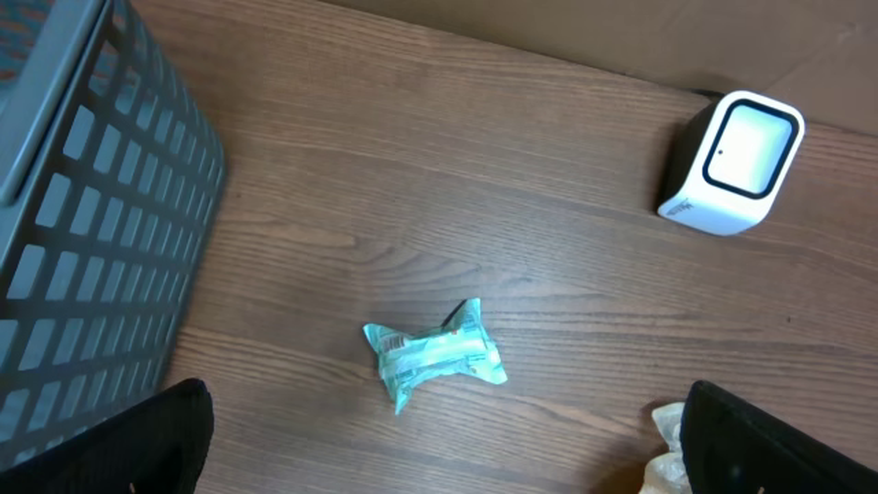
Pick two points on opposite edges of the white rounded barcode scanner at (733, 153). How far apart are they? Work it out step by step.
Actual span ≈ 13.9 cm
Opposite edges: (706, 231), (755, 94)
Apparent span = sqrt((755 - 706)^2 + (231 - 94)^2) = 145 px
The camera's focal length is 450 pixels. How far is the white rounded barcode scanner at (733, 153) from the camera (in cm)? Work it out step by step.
Distance from the camera = focal length * actual span / apparent span = 450 * 13.9 / 145 = 43.1 cm
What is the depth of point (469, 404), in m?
0.444
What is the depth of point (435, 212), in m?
0.471
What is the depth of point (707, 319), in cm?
47.5
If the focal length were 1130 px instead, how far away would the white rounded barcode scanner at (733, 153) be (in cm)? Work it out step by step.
Distance from the camera = focal length * actual span / apparent span = 1130 * 13.9 / 145 = 108.3 cm
